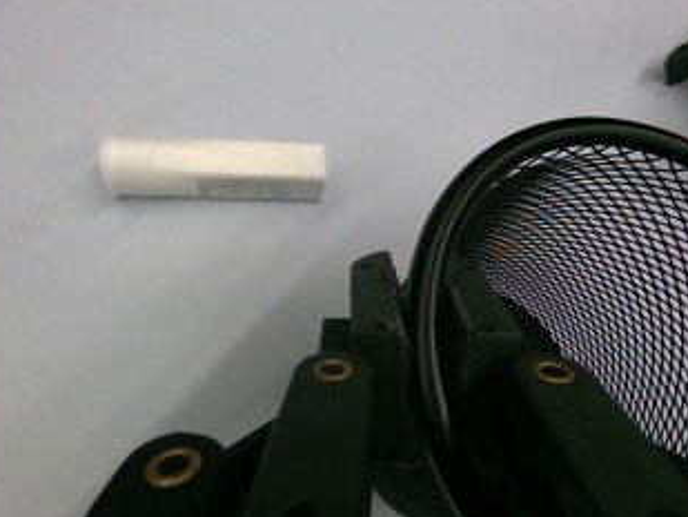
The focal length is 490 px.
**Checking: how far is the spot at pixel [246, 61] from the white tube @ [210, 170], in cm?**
8.5 centimetres

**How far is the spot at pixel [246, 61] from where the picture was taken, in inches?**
10.2 inches

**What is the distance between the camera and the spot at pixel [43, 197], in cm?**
21.7 centimetres

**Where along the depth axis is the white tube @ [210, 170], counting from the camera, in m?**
0.206 metres

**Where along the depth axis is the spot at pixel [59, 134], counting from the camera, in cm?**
23.1 centimetres

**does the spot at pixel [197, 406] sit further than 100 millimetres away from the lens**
yes

